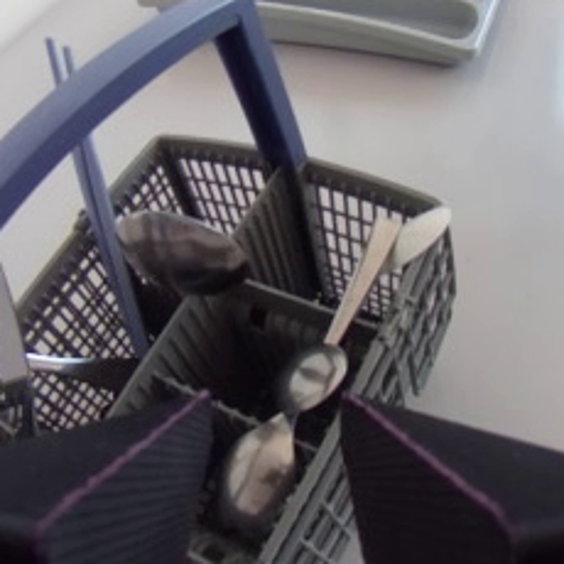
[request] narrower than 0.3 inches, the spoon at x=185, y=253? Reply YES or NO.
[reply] NO.
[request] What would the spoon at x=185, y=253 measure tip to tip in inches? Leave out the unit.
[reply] 1.7
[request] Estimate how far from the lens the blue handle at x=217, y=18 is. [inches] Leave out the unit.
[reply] 6.4
